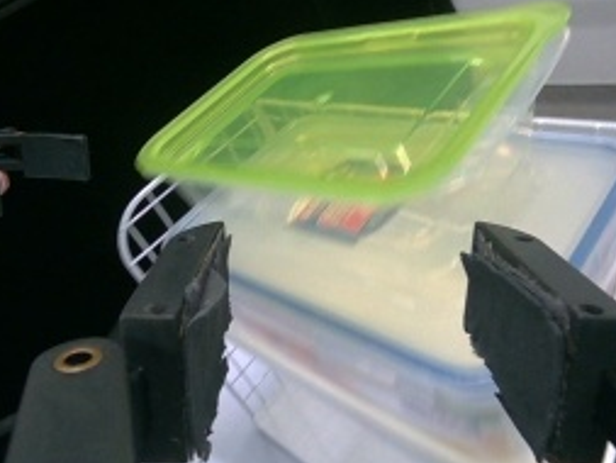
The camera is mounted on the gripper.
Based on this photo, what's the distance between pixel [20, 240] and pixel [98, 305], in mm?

Somewhere around 236 mm.

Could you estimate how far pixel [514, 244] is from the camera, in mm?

It's 94 mm away.

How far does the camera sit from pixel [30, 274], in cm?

About 110.5 cm from the camera.

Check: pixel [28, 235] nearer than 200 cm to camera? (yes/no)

Yes

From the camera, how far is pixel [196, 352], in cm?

Depth: 7.9 cm.

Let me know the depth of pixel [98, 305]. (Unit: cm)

Its depth is about 122.0 cm.

